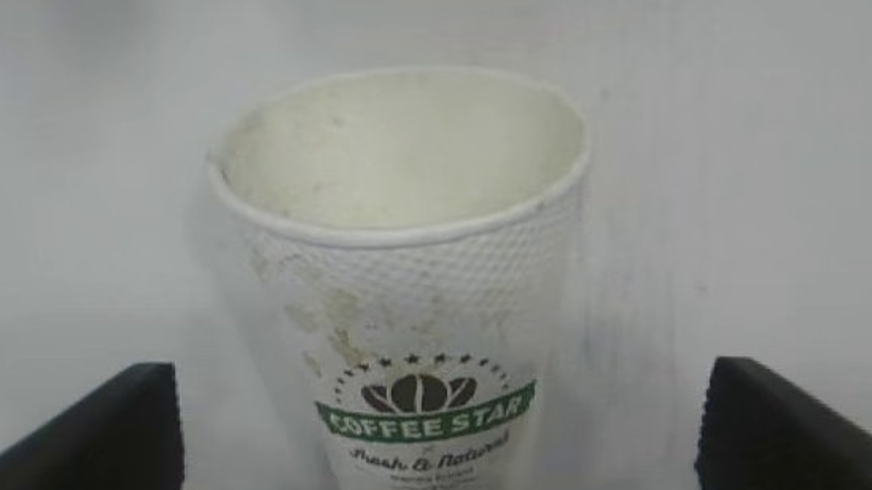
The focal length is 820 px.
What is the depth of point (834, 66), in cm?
21.4
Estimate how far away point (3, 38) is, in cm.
24.7
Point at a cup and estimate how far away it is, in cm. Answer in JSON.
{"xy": [384, 309], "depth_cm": 16.8}
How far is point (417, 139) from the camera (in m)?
0.229
